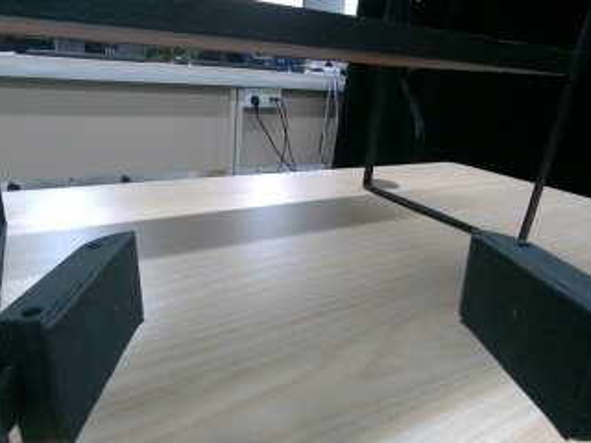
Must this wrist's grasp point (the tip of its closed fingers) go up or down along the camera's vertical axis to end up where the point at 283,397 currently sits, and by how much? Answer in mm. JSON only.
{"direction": "down", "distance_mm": 58}

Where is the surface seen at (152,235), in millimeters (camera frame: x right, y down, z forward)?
(-101, 10, 277)

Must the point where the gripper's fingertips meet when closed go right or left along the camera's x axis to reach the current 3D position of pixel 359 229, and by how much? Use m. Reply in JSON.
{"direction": "right", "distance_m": 0.047}

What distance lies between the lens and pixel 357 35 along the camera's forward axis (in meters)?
0.18

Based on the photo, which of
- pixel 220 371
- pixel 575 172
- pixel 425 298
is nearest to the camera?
pixel 220 371

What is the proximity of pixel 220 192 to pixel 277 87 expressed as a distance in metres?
1.24

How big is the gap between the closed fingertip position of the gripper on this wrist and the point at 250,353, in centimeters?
7.7

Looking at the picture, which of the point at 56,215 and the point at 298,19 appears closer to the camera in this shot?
the point at 298,19

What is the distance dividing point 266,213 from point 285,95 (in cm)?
132.4

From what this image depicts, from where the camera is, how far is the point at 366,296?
0.22m

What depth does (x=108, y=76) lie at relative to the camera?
118.6 cm

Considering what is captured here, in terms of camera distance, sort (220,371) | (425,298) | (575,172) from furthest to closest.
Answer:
(575,172), (425,298), (220,371)

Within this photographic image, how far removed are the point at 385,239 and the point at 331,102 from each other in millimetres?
1463

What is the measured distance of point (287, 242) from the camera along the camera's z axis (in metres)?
0.28

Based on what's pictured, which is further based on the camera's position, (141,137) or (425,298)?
(141,137)

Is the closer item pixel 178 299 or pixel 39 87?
pixel 178 299

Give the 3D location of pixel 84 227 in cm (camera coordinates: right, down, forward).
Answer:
(-15.4, 0.5, 28.2)

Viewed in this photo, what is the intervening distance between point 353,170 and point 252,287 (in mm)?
321

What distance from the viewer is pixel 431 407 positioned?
0.15m

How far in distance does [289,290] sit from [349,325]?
41 mm

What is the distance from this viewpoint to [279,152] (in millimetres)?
1648

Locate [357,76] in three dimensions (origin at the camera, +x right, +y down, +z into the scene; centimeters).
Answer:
(19.1, -45.3, 126.8)

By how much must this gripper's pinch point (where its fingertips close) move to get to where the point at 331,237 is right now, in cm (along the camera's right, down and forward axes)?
(2.4, 0.4, 18.6)

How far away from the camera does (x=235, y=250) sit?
0.27 m

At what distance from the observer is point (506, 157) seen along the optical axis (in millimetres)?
1082

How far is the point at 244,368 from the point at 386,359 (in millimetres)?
61

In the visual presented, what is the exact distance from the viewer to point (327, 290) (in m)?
0.23
